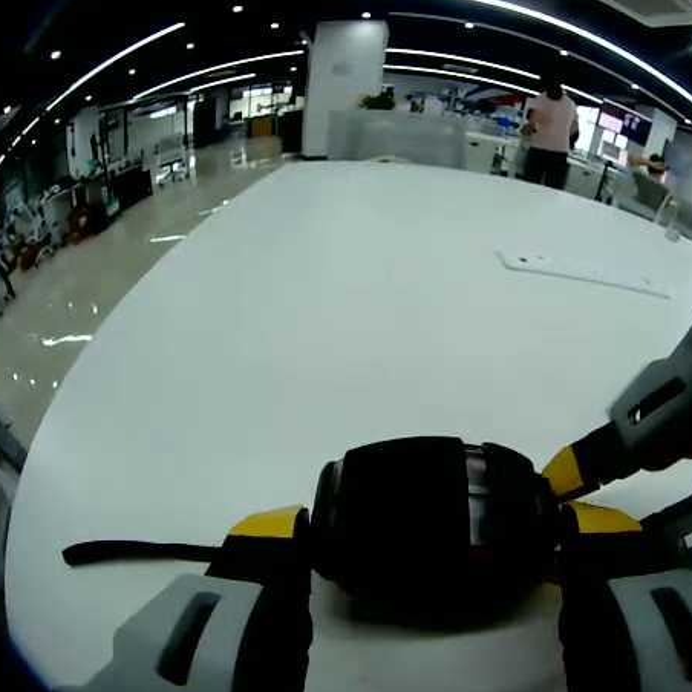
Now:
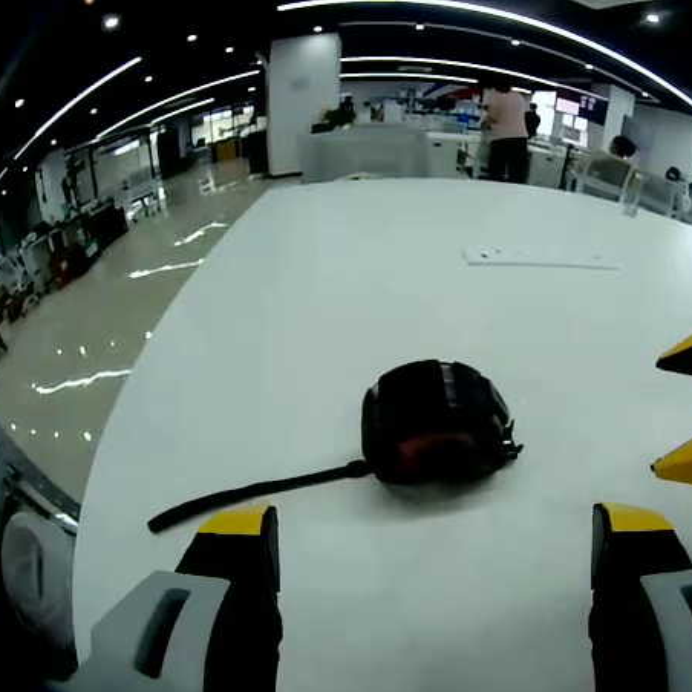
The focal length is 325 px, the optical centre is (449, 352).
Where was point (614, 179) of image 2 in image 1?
[650, 202]
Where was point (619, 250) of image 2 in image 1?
[667, 276]
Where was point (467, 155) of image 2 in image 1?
[504, 159]
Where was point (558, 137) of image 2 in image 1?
[596, 153]
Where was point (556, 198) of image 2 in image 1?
[597, 210]
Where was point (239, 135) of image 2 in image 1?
[276, 113]
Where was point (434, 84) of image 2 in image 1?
[477, 86]
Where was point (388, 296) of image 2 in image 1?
[398, 296]
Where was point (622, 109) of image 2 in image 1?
[664, 133]
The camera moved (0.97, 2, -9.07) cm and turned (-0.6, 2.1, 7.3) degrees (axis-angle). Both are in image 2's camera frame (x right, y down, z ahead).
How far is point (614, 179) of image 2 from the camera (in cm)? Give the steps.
In image 1: (650, 202)
Lens distortion: too large to triangulate
Estimated depth: about 250.0 cm
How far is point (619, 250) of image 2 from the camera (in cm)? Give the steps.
In image 1: (667, 276)
Lens distortion: too large to triangulate
Estimated depth: about 62.8 cm
